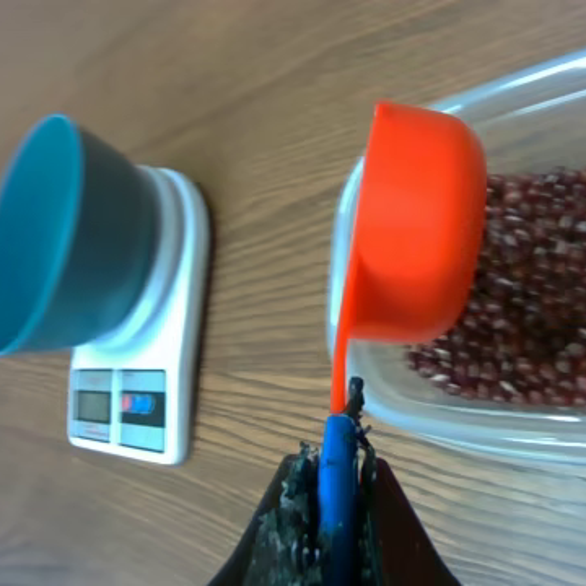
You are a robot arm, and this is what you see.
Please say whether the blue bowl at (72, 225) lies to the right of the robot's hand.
no
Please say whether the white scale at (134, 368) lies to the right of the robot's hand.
no
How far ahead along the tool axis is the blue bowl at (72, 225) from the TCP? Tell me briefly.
It's 8.5 in.
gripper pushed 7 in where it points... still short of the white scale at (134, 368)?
yes
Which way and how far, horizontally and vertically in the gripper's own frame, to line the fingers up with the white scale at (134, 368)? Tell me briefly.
Move 6.3 in to the left and 5.5 in down.
